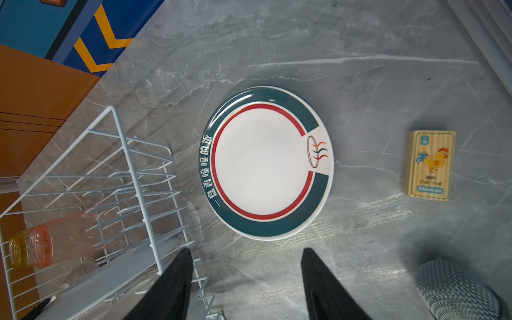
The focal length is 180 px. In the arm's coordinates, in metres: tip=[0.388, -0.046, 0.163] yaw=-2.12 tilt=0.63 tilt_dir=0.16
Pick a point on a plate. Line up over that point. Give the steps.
Plate: at (267, 162)
Where the gripper would land: (295, 199)
Error right in the image ≈ -0.038 m
Error up in the image ≈ 0.040 m
Image right, in the arm's axes = (cos(yaw), sin(yaw)) = (cos(-2.12), sin(-2.12)) = (-0.522, -0.853)
Image up, in the arm's axes = (-sin(yaw), cos(yaw)) = (0.853, -0.522)
Move = error right × image right + error up × image up = -0.038 × (-0.522, -0.853) + 0.040 × (0.853, -0.522) = (0.054, 0.012) m
New position = tip + move = (0.388, -0.046) + (0.054, 0.012) = (0.442, -0.034) m
Length of the move = √(0.054² + 0.012²) = 0.055 m
Lined up before the move (within 0.02 m)? 0.055 ≥ 0.02, so no
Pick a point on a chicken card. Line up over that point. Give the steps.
Chicken card: at (431, 144)
Where the gripper would land: (295, 199)
Error right in the image ≈ 0.122 m
Error up in the image ≈ 0.059 m
Image right, in the arm's axes = (cos(yaw), sin(yaw)) = (cos(-2.12), sin(-2.12)) = (-0.522, -0.853)
Image up, in the arm's axes = (-sin(yaw), cos(yaw)) = (0.853, -0.522)
Move = error right × image right + error up × image up = 0.122 × (-0.522, -0.853) + 0.059 × (0.853, -0.522) = (-0.013, -0.135) m
New position = tip + move = (0.388, -0.046) + (-0.013, -0.135) = (0.375, -0.181) m
Length of the move = √((-0.013)² + (-0.135)²) = 0.136 m
Lined up before the move (within 0.02 m)? 0.136 ≥ 0.02, so no
